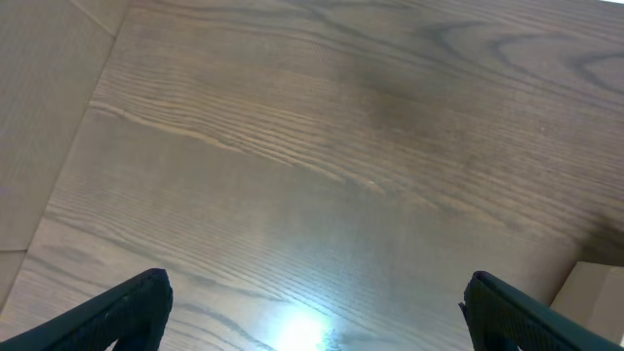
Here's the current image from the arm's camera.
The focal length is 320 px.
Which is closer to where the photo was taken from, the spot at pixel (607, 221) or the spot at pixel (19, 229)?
The spot at pixel (607, 221)

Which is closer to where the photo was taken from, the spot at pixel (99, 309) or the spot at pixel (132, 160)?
The spot at pixel (99, 309)

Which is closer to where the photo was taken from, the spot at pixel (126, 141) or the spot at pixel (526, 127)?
The spot at pixel (526, 127)

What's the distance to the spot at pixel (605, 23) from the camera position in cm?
~44.0 cm

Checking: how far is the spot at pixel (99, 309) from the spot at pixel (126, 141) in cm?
~52.2 cm

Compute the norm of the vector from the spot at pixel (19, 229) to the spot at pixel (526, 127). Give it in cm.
~76.8 cm

